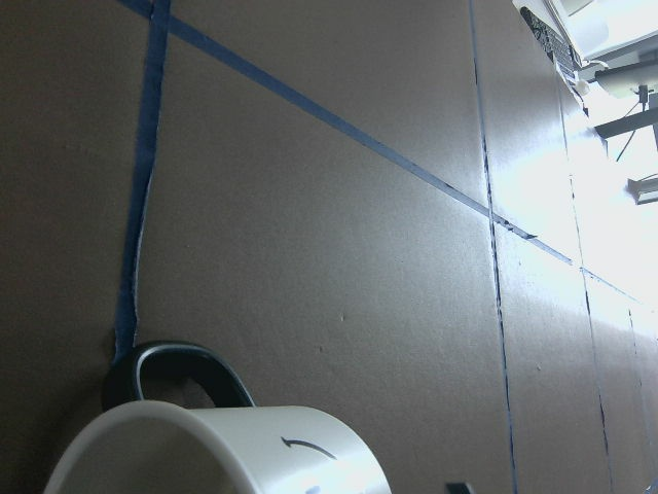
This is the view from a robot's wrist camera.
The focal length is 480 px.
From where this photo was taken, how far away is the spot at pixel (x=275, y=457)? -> 149 mm
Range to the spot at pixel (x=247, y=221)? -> 262 mm
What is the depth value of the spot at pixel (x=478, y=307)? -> 461 mm
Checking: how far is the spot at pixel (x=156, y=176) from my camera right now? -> 227 mm
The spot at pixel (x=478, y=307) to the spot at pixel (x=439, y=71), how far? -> 247 mm
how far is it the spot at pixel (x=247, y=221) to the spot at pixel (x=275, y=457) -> 141 mm
